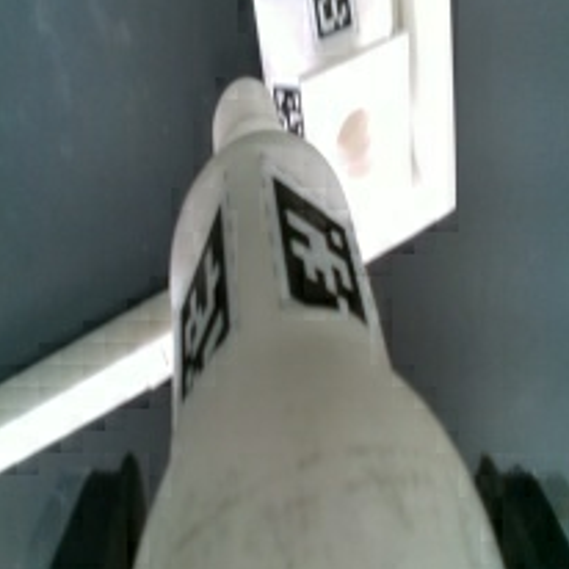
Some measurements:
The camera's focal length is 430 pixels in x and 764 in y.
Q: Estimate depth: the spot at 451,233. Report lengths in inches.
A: Around 13in
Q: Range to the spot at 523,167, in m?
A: Around 0.33m
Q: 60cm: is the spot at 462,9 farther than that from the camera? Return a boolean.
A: False
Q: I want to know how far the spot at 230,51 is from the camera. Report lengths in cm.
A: Around 27cm
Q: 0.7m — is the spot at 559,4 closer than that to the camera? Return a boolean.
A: True
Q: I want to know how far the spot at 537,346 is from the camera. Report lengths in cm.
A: Around 40cm
